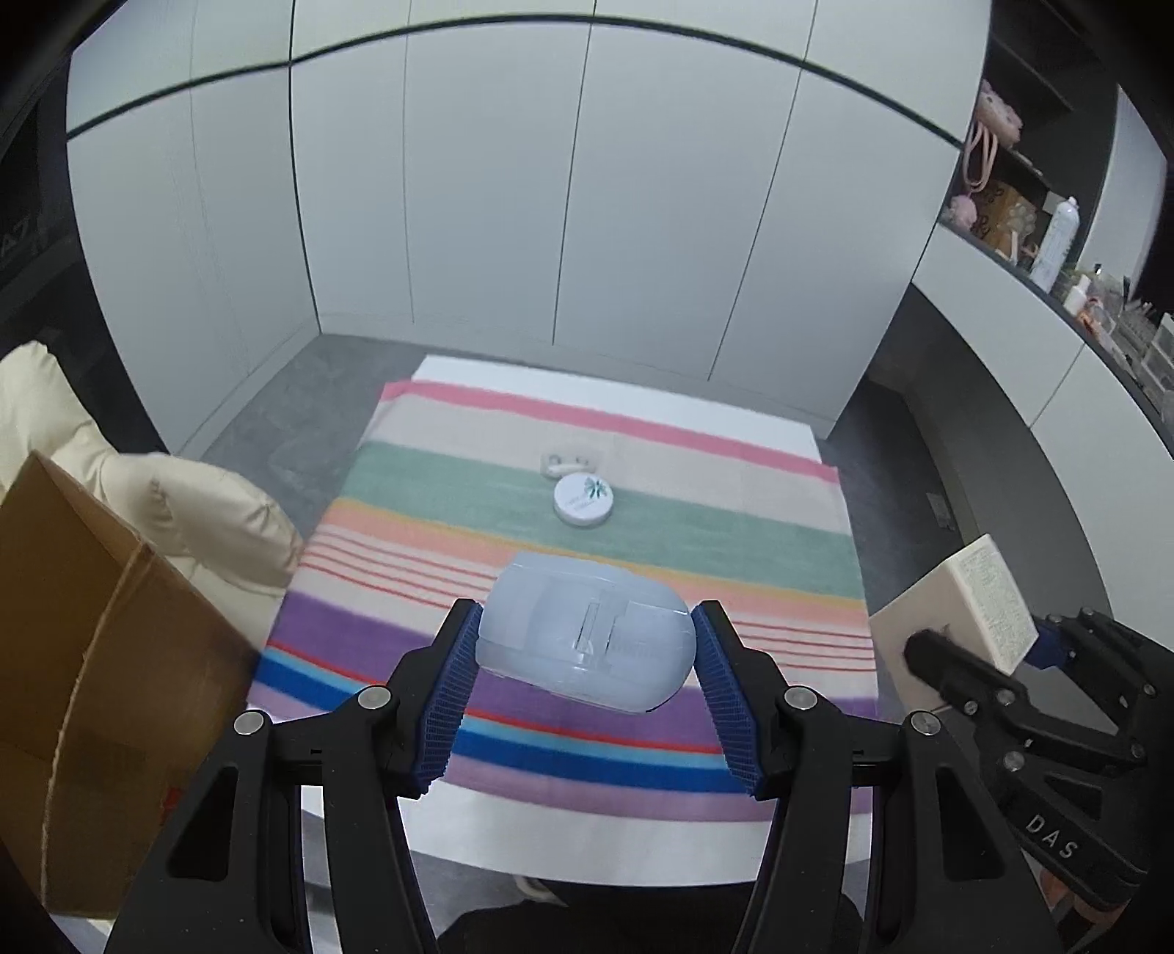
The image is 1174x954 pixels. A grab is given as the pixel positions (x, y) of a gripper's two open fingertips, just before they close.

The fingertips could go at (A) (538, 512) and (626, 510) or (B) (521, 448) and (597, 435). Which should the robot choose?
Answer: A

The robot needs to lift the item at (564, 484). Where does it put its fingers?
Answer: [[536, 478], [619, 511]]

